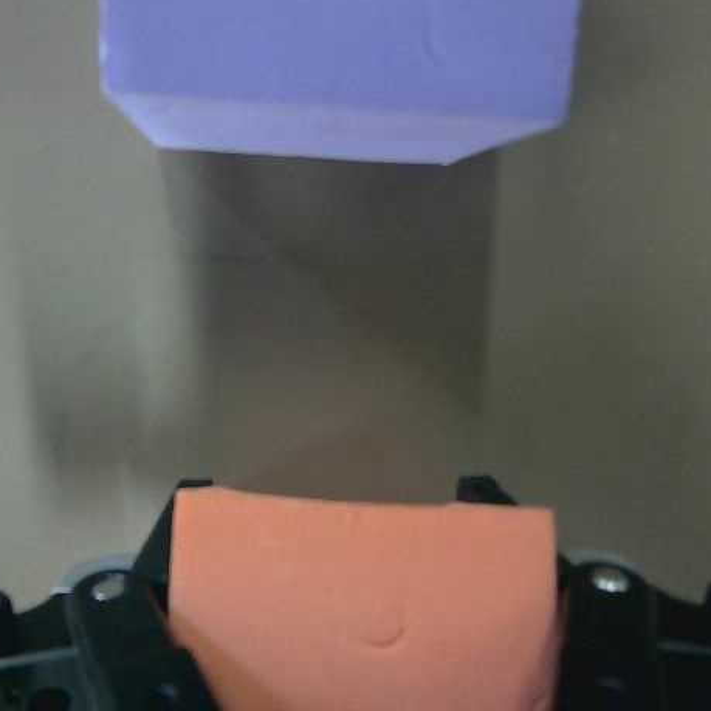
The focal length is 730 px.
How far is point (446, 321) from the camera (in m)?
0.16
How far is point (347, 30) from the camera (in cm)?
9.4
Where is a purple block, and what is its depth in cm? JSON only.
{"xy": [363, 64], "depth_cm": 9.5}
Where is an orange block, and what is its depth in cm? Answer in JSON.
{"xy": [312, 606], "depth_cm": 11.0}
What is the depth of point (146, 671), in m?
0.08
